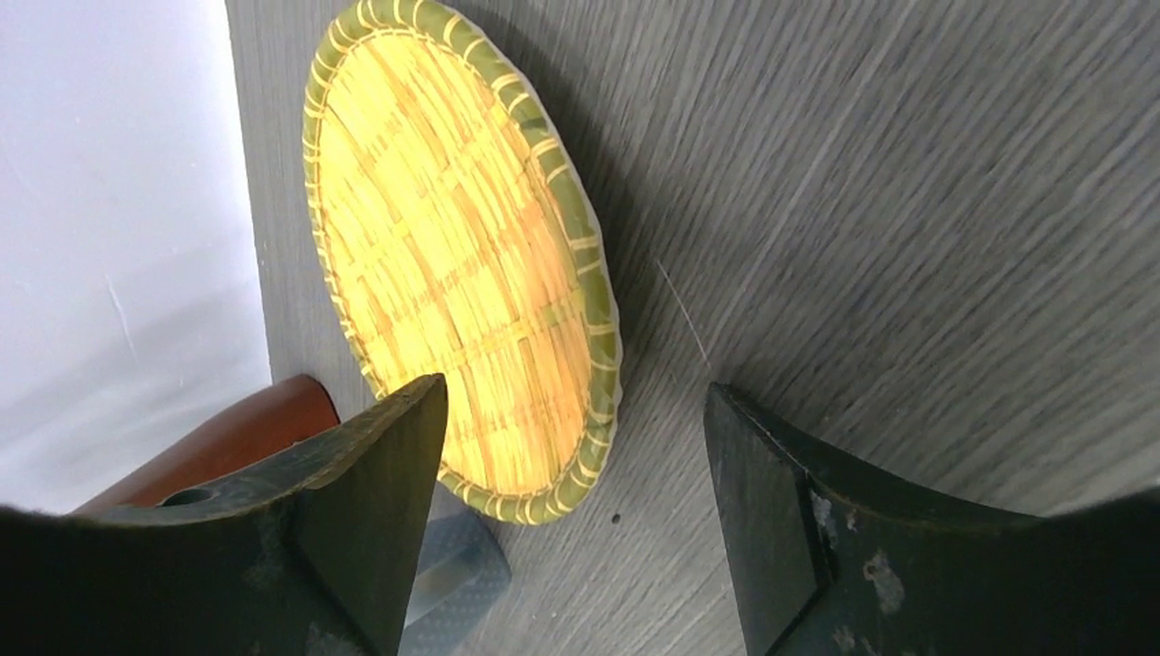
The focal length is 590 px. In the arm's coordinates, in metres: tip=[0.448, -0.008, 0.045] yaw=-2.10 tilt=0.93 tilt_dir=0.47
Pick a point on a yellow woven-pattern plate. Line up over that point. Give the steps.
Yellow woven-pattern plate: pixel (457, 228)
Where the gripper would land: (599, 383)
Gap right in the image ≈ -0.075 m
Gap up in the image ≈ 0.025 m
Image right, in the arm's axes = (cos(yaw), sin(yaw)) = (cos(-2.10), sin(-2.10)) = (-0.505, -0.863)
Image up, in the arm's axes = (-sin(yaw), cos(yaw)) = (0.863, -0.505)
Move = gap right · image right + gap up · image up = -0.075 · (-0.505, -0.863) + 0.025 · (0.863, -0.505) = (0.059, 0.052) m
New position = tip + move = (0.448, -0.008) + (0.059, 0.052) = (0.507, 0.044) m
Length of the move = √(0.059² + 0.052²) = 0.079 m
Lined up to begin with (within 0.02 m)? 0.079 ≥ 0.02, so no
